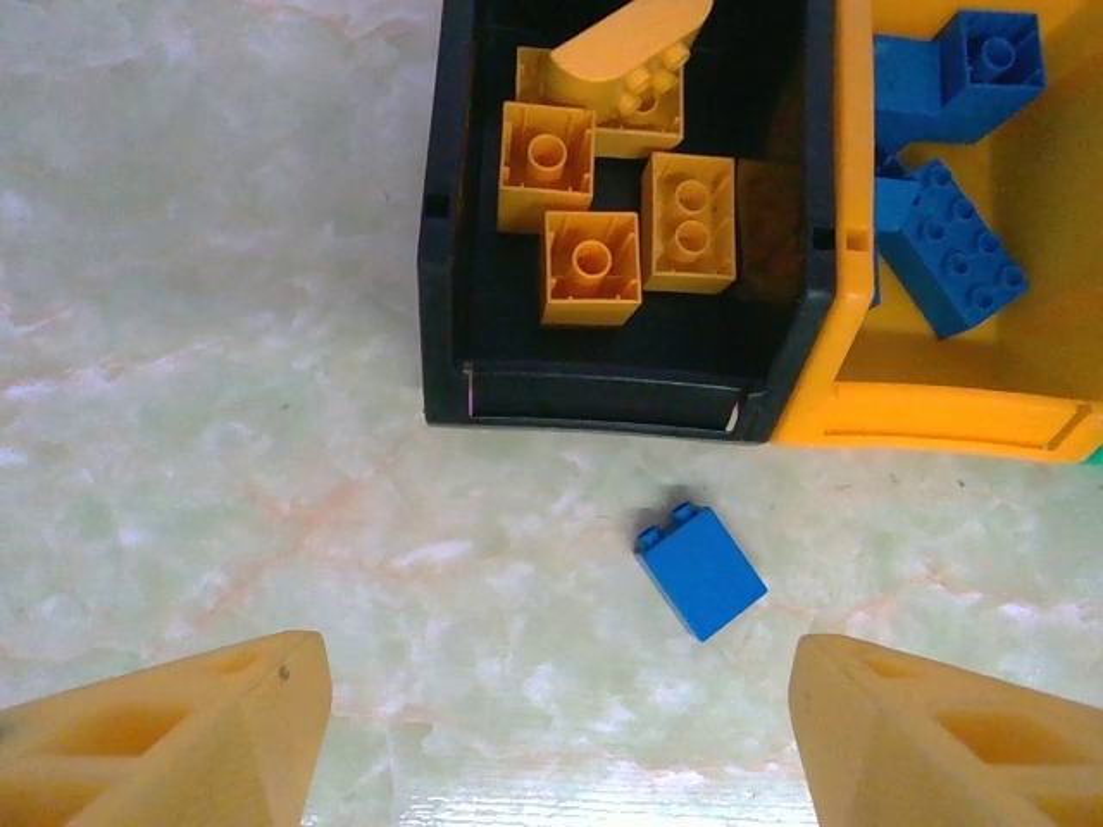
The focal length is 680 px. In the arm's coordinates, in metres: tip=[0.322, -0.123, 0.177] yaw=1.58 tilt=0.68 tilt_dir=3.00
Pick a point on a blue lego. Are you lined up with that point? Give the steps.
Blue lego: pixel (710, 584)
Where the gripper would land, going straight down: (510, 561)
Gap right in the picture ≈ 0.073 m
Gap up in the picture ≈ -0.008 m
Picture right, in the arm's axes = (cos(yaw), sin(yaw)) = (cos(1.58), sin(1.58)) = (-0.009, 1.000)
Picture up, in the arm's axes = (-sin(yaw), cos(yaw)) = (-1.000, -0.009)
Move = gap right · picture right + gap up · picture up = 0.073 · (-0.009, 1.000) + (-0.008) · (-1.000, -0.009) = (0.007, 0.073) m
Target = tip + move = (0.322, -0.123) + (0.007, 0.073) = (0.329, -0.050) m
Distance to move = √(0.007² + 0.073²) = 0.073 m
Lined up (within 0.02 m)? 0.073 ≥ 0.02, so no
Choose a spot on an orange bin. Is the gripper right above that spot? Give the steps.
Orange bin: pixel (1046, 336)
Where the gripper would land, going straight down: (510, 561)
Gap right in the picture ≈ 0.203 m
Gap up in the picture ≈ 0.086 m
Picture right, in the arm's axes = (cos(yaw), sin(yaw)) = (cos(1.58), sin(1.58)) = (-0.009, 1.000)
Picture up, in the arm's axes = (-sin(yaw), cos(yaw)) = (-1.000, -0.009)
Move = gap right · picture right + gap up · picture up = 0.203 · (-0.009, 1.000) + 0.086 · (-1.000, -0.009) = (-0.088, 0.202) m
Target = tip + move = (0.322, -0.123) + (-0.088, 0.202) = (0.234, 0.079) m
Distance to move = √((-0.088)² + 0.202²) = 0.220 m
Lined up (within 0.02 m)? 0.220 ≥ 0.02, so no
